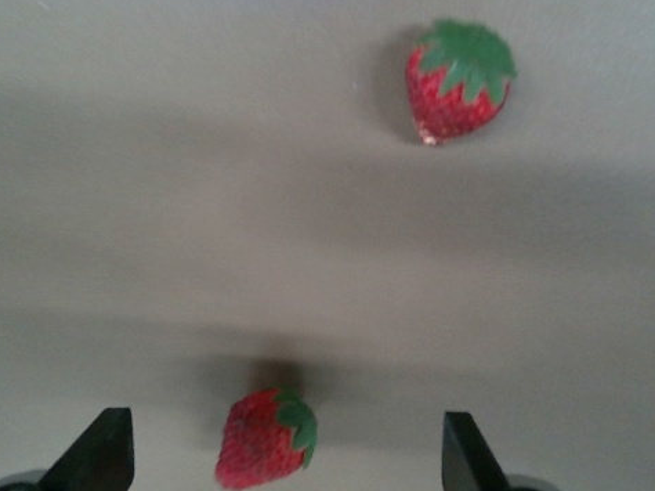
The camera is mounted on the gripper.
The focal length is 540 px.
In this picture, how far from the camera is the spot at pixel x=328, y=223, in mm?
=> Estimated at 185 mm.
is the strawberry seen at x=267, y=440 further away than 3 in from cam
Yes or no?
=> yes
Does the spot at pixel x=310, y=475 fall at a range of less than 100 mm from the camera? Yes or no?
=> no
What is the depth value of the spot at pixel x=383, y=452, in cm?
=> 21.8 cm, roughly.
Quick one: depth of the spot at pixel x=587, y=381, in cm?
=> The depth is 20.5 cm.
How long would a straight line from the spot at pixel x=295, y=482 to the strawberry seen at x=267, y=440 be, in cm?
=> roughly 4.6 cm
